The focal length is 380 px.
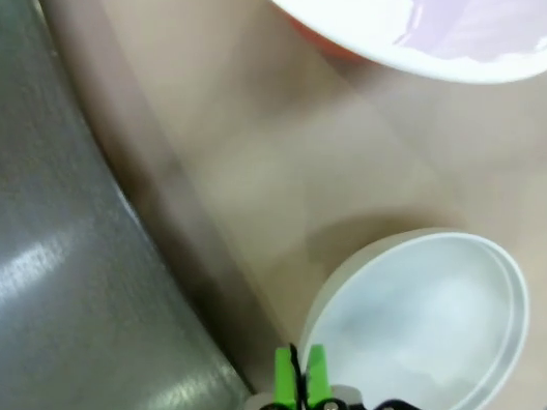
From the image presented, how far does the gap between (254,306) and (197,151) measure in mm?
84

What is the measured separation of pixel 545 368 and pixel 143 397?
314 mm

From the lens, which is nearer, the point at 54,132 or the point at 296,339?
the point at 54,132

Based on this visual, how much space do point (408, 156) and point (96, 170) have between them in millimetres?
149

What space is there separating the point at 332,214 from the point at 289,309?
0.180 ft

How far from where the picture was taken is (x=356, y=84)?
0.538 ft

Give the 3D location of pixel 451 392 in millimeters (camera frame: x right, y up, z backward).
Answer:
(99, -103, -174)

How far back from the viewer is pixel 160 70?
0.154 meters

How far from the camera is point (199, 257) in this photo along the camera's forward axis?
0.178 metres

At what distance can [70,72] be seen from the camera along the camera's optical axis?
148mm

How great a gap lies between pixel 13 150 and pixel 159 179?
0.077 meters

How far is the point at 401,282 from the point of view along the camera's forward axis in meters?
0.165

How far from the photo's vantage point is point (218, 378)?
19.9 cm

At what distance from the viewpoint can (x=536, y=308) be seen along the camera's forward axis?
0.215 m

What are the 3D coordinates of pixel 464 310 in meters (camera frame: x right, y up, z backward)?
(0.098, -0.053, -0.170)

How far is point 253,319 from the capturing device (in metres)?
0.191

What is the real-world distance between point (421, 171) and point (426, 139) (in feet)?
0.054

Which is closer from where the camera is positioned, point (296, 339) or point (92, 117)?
point (92, 117)

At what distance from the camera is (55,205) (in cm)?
16.2

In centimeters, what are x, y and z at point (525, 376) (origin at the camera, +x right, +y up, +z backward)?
(20.8, -13.8, -23.6)
